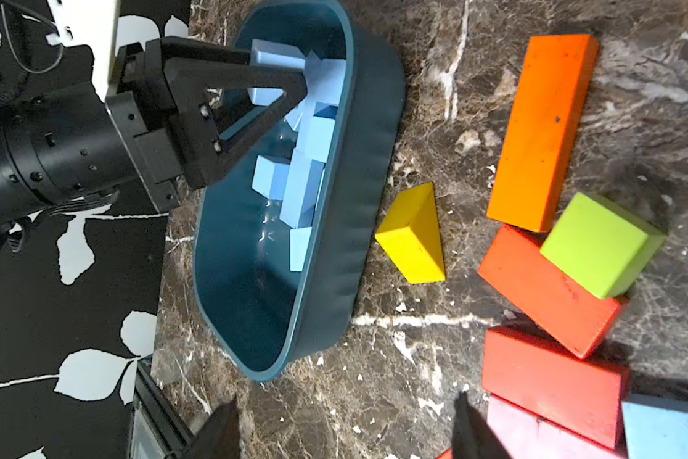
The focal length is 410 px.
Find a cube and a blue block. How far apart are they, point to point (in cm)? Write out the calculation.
Cube: pixel (603, 242), depth ~ 16.6 cm
Blue block: pixel (673, 430), depth ~ 15.6 cm
Gap across the image ~ 6.7 cm
Depth gap = 16.6 - 15.6 = 1.0 cm
Distance = sqrt(gap across the image**2 + depth gap**2) = sqrt(6.7**2 + 1.0**2) = 6.8 cm
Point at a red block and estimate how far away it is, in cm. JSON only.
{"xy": [562, 306], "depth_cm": 18.9}
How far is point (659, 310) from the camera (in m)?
0.174
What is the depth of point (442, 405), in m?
0.248
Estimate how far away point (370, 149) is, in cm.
26.4
